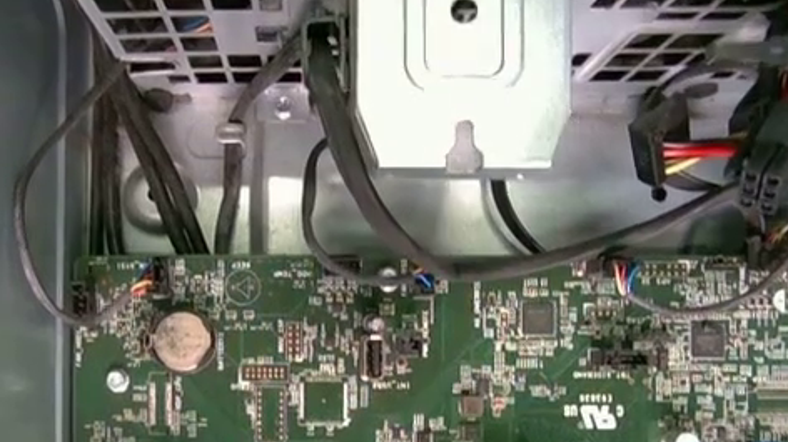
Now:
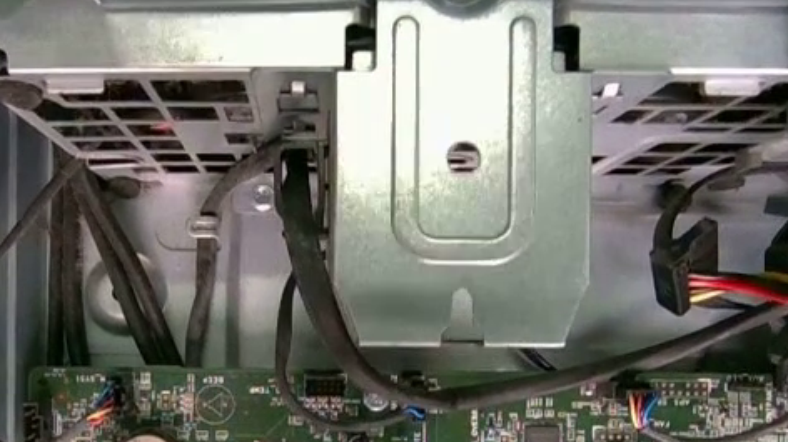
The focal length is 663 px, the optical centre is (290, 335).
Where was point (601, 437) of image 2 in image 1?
[592, 314]
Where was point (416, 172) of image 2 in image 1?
[424, 22]
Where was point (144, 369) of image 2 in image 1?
[178, 257]
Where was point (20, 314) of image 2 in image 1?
[67, 207]
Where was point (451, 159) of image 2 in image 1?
[453, 10]
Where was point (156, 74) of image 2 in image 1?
out of view
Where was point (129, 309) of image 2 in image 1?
[164, 204]
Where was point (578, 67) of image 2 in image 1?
out of view
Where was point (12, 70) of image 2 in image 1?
out of view
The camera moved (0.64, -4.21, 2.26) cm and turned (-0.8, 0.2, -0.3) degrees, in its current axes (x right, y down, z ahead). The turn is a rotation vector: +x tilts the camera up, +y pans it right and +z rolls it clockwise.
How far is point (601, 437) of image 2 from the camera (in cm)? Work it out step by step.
Match in image 1: (592, 314)
Lens distortion: small
Corrected for the turn = (592, 314) rotated by (0.8, -0.2, 0.3) degrees = (589, 306)
Shift in y = 306 - 437 = -131 px
Pixels from centre = 306 - 335 = -29 px
Depth = (focal length · move down - pixels from centre · move ahead) / shift = (663 · (-4.21) - (-29) · 2.26) / (-131) = (-2791.23 - (-65.54)) / (-131) = -2725.69 / (-131) = 20.8 cm
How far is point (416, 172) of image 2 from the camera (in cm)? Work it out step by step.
Match in image 1: (424, 22)
Lens distortion: small
Corrected for the turn = (424, 22) rotated by (0.8, -0.2, 0.3) degrees = (424, 12)
Shift in y = 12 - 172 = -160 px
Pixels from centre = 12 - 335 = -323 px
Depth = (focal length · move down - pixels from centre · move ahead) / shift = (663 · (-4.21) - (-323) · 2.26) / (-160) = (-2791.23 - (-729.98)) / (-160) = -2061.25 / (-160) = 12.9 cm
